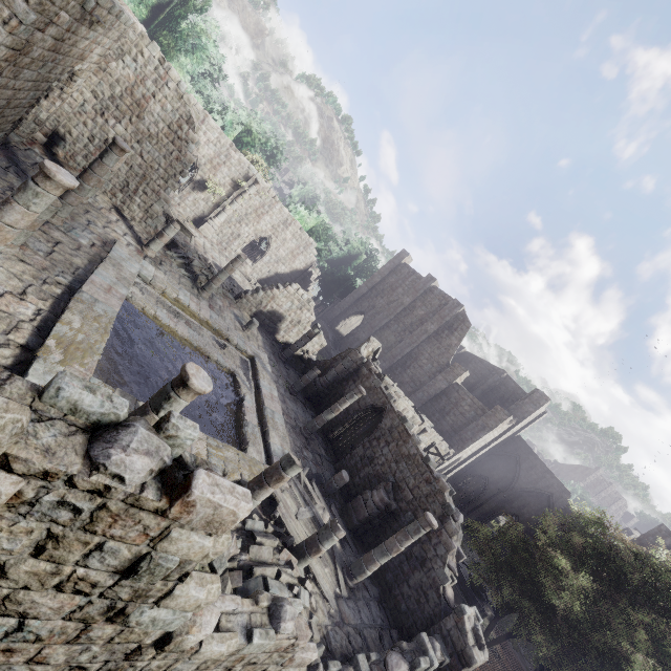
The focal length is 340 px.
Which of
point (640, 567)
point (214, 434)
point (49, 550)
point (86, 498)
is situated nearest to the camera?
point (86, 498)

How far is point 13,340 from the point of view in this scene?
309 inches

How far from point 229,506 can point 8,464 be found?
1519 mm

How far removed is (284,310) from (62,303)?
1536 centimetres

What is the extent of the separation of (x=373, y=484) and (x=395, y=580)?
3.94 meters

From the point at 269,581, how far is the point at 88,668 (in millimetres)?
5318

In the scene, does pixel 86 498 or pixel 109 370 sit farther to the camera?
pixel 109 370

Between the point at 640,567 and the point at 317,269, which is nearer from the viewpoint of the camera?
the point at 640,567

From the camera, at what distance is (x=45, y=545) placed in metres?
2.54

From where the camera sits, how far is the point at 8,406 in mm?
1974

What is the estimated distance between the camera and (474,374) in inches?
1516

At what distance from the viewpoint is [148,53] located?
15.4 m

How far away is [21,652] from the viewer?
323 centimetres

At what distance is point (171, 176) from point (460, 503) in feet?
124

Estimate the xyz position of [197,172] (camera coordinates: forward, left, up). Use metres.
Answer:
(26.53, 10.90, 12.89)

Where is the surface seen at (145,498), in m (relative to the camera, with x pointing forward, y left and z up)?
(2.59, 1.47, -1.26)

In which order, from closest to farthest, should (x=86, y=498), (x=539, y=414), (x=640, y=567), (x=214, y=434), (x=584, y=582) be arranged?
(x=86, y=498), (x=214, y=434), (x=584, y=582), (x=640, y=567), (x=539, y=414)

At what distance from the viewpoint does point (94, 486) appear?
93.3 inches

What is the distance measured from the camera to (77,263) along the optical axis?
11.8 m

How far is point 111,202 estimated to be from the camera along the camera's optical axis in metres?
17.8

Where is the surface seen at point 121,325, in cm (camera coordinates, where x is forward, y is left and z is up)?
(1195, 763, 35)

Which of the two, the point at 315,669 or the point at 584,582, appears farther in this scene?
the point at 584,582

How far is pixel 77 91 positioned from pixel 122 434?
1976 cm
